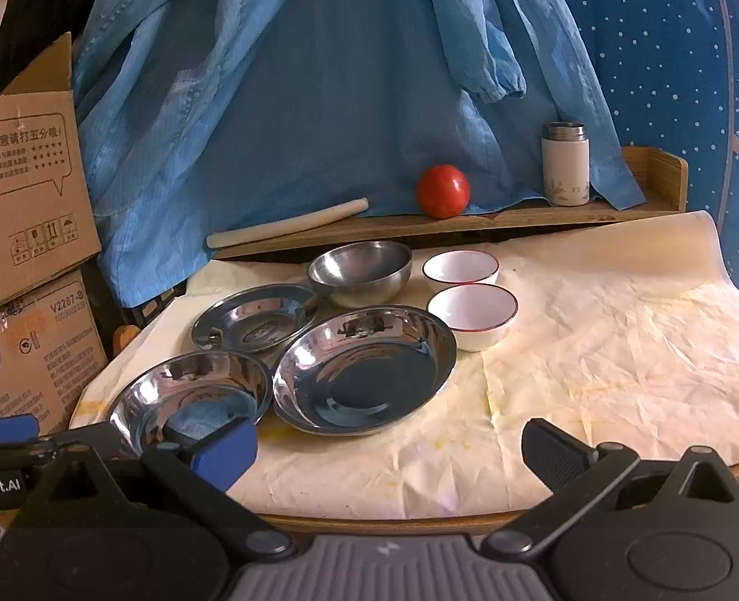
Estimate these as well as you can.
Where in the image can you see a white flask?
(565, 164)
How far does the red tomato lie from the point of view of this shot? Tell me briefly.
Somewhere near 50.3cm.
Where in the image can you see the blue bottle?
I don't see a blue bottle.
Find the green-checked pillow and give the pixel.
The camera can't see the green-checked pillow from here.
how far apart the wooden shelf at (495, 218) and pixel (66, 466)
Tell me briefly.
About 51.5cm, straight-line.
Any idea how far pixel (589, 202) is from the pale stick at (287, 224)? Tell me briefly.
I get 42.2cm.
